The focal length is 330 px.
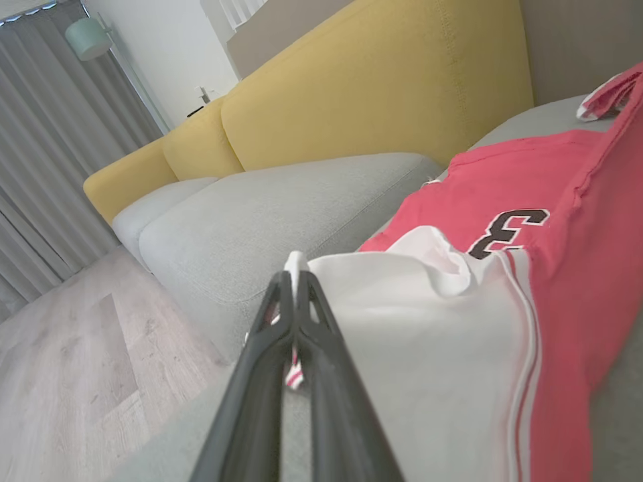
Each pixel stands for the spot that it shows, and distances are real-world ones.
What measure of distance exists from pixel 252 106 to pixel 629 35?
99.0 centimetres

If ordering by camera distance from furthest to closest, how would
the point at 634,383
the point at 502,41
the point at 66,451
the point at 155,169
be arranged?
the point at 155,169 > the point at 66,451 > the point at 502,41 > the point at 634,383

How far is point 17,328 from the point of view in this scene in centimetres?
203.9

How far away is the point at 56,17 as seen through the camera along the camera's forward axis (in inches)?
96.98

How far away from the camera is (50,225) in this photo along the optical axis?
100.81 inches

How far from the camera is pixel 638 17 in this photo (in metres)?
0.647

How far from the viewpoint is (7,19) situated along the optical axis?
7.360 feet

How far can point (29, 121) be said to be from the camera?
95.08 inches

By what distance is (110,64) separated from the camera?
2734mm

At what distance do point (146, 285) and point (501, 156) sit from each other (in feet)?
5.752

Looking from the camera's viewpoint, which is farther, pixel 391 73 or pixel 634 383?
pixel 391 73

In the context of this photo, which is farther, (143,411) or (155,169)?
(155,169)

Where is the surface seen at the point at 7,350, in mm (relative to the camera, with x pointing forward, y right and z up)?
(1723, -1888, -657)

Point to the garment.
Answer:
[574, 221]

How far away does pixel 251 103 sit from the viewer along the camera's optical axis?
1.167 metres

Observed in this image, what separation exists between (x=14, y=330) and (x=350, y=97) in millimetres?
2681

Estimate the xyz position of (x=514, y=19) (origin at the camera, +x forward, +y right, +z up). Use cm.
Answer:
(71.2, 40.0, 46.3)

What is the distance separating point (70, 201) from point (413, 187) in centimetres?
308.6
